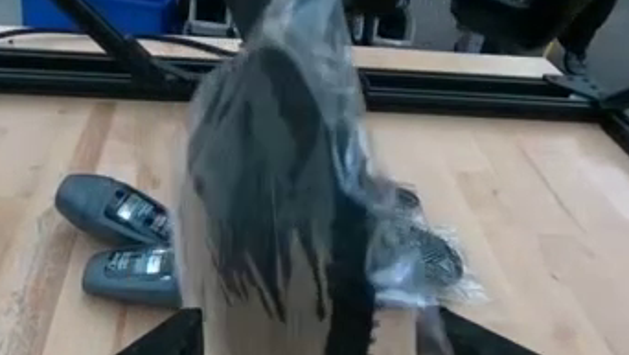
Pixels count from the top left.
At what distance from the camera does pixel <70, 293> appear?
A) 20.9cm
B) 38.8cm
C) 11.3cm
B)
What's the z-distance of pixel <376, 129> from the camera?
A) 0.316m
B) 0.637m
B)
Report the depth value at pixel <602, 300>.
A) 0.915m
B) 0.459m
B)
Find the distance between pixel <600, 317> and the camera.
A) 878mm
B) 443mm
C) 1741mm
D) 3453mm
B)
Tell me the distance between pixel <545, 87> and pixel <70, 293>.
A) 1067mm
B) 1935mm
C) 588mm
C)
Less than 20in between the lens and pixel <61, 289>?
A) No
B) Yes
B)
